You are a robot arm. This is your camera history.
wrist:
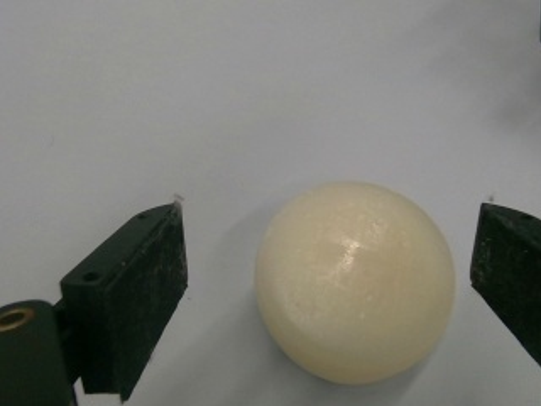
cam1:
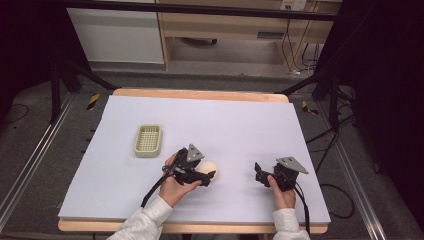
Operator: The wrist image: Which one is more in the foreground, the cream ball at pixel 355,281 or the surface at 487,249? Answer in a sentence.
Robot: That's the surface at 487,249.
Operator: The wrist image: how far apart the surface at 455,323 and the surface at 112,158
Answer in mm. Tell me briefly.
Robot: Around 170 mm, point to point.
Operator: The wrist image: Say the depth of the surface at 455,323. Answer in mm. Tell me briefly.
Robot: Roughly 136 mm.
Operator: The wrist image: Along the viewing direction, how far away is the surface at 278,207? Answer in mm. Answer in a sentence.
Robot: It's about 166 mm away.
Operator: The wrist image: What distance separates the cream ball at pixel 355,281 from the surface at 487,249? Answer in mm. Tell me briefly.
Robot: ~37 mm
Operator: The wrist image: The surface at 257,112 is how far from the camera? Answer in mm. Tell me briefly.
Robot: Looks like 198 mm.
